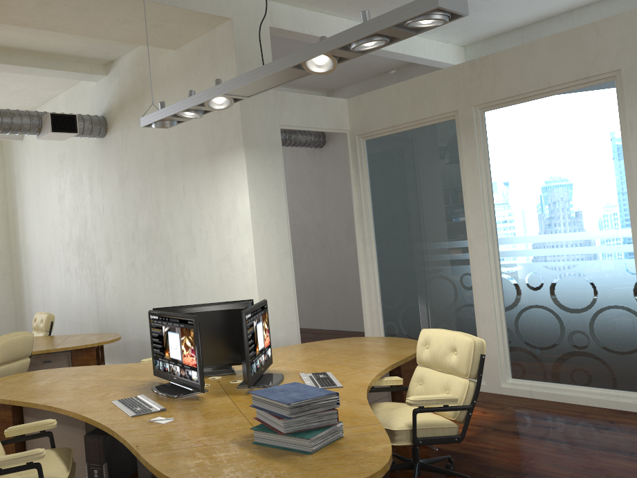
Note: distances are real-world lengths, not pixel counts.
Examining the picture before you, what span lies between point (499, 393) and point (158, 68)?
530 centimetres

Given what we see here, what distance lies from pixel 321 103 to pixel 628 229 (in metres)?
3.31

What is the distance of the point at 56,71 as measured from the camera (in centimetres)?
769

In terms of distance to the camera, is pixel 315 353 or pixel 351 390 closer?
pixel 351 390

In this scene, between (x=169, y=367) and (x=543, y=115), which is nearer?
(x=169, y=367)

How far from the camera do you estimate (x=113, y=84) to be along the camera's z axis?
26.6ft

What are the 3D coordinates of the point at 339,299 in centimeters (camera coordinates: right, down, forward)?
(37, 114, 1183)

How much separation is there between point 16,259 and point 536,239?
8.87m

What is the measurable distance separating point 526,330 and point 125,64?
5720mm

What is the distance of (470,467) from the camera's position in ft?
15.6

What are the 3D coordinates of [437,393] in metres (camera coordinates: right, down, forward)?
(0.77, 1.03, 4.38)

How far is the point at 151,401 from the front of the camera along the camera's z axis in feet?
12.8

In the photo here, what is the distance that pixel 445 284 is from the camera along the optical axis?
7182mm

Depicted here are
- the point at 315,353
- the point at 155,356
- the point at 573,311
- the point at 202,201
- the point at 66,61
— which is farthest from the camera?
the point at 66,61

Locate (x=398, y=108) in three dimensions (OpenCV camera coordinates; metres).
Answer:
(0.87, -1.48, 7.33)

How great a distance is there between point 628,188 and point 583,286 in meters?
0.95

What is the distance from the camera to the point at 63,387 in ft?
14.8

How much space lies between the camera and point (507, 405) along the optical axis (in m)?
6.36

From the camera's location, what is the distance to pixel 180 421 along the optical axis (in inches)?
136

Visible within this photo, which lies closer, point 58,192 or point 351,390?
point 351,390

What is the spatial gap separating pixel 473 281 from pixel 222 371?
321 cm

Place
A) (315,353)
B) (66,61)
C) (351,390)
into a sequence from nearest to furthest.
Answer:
(351,390), (315,353), (66,61)

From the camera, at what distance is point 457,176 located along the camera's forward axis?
701 centimetres
